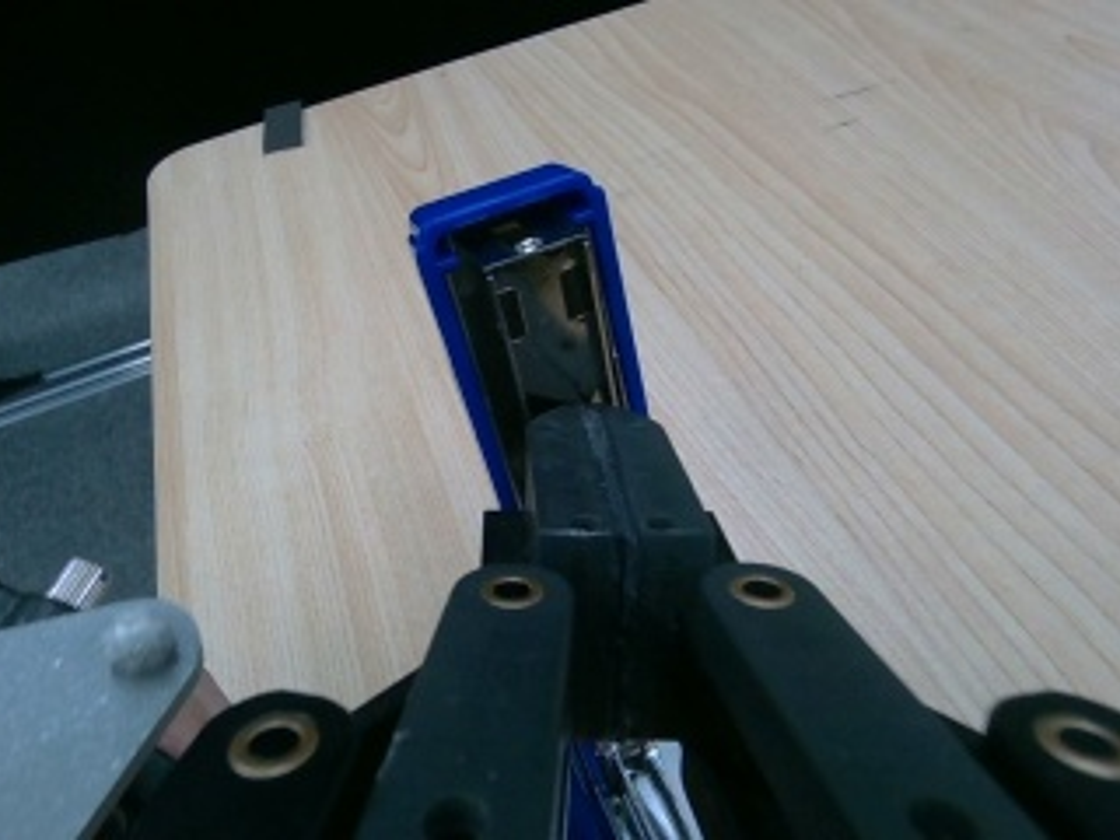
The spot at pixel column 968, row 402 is 0 mm above the table.
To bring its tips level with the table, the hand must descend 92 mm.
